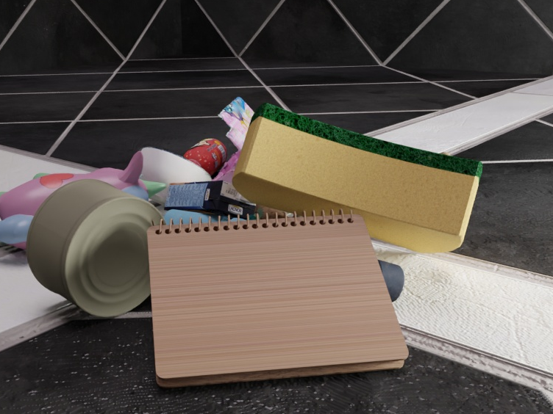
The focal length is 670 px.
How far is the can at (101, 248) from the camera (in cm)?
68.7
